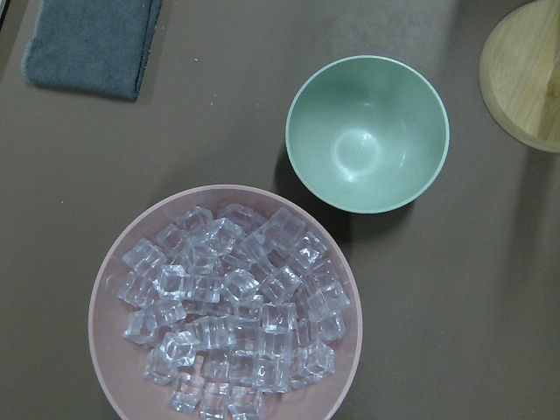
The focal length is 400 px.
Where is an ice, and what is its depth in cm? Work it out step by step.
Position in the image: (246, 406)
Edges: (229, 402), (263, 402)
Apparent span = 263 - 229 = 34 px
Physical span ≈ 2.8 cm
Distance from the camera = focal length × physical span / apparent span = 400 × 2.8 / 34 = 32.9 cm
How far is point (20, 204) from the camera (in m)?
0.412
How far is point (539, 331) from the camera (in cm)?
36.3
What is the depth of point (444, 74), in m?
0.395
